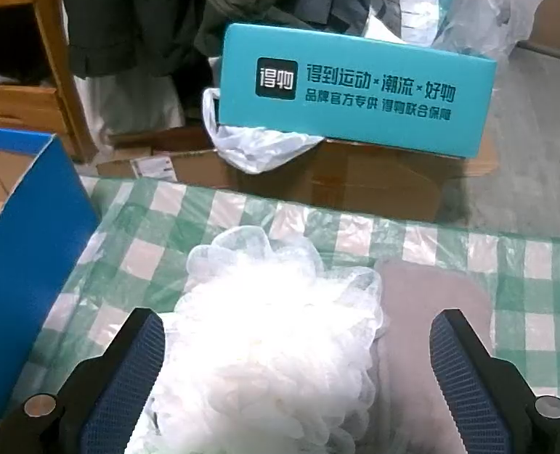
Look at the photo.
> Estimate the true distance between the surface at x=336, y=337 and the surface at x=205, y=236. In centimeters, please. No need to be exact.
around 19 centimeters
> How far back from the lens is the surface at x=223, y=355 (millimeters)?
around 230 millimeters
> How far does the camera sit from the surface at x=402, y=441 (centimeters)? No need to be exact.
around 23 centimeters
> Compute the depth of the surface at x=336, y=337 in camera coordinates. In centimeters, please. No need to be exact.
around 25 centimeters
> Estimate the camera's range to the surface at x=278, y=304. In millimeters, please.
around 241 millimeters
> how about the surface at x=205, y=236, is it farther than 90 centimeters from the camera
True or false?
false
